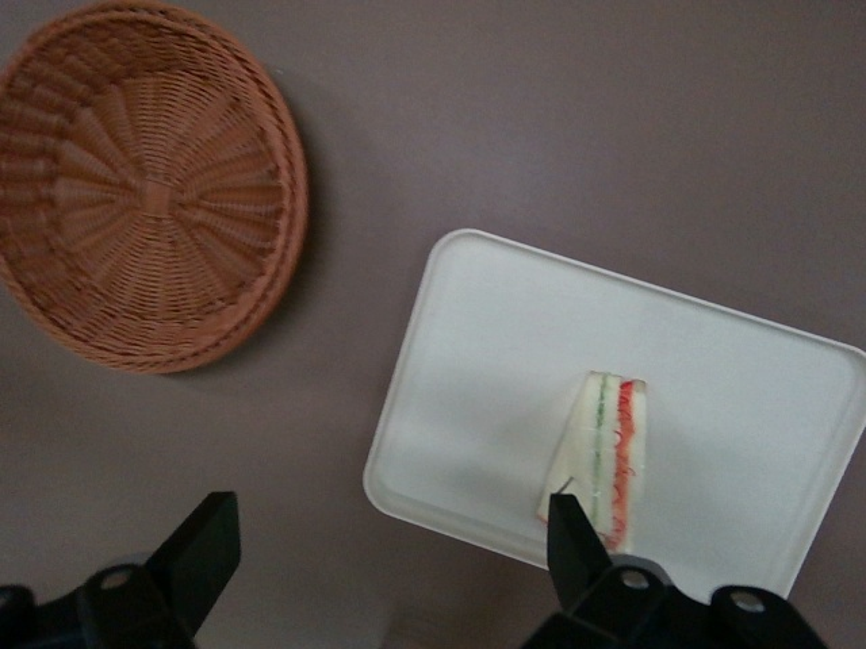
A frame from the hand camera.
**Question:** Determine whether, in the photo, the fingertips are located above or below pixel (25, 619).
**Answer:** In the photo, the fingertips are above pixel (25, 619).

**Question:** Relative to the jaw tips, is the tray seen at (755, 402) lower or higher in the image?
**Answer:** In the image, the tray seen at (755, 402) appears higher than the jaw tips.

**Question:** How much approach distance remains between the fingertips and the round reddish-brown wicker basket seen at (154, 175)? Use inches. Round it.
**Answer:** Still 13 inches.

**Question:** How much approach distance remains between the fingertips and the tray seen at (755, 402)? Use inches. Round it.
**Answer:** Still 11 inches.

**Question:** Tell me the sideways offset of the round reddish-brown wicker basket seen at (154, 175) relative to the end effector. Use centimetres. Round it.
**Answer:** Probably 23 centimetres to the left.

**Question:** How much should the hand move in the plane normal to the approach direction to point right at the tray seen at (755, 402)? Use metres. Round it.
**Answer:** It's 0.28 metres to the right and 0.05 metres down in the gripper's frame.

